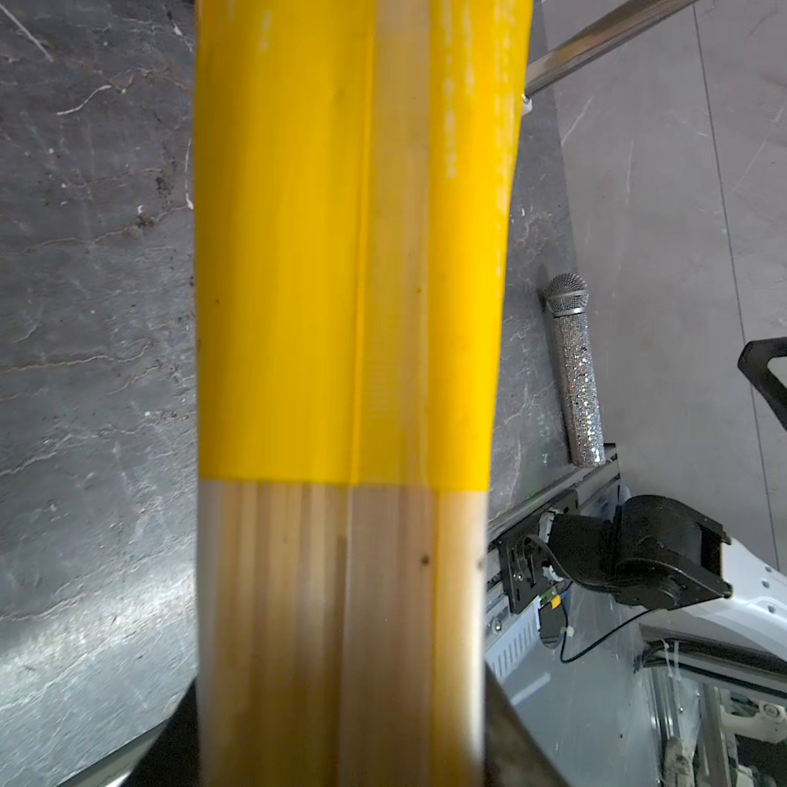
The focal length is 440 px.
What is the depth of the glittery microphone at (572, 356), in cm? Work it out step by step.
Actual size ≈ 23.3 cm
Edges: (563, 274), (584, 466)
Size in the image = √((584 - 563)² + (466 - 274)²) = 193 px
Depth = focal length × actual size / size in the image = 440 × 23.3 / 193 = 53.1 cm
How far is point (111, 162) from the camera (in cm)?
21.4
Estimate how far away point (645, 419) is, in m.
0.691
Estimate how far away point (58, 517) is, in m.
0.184
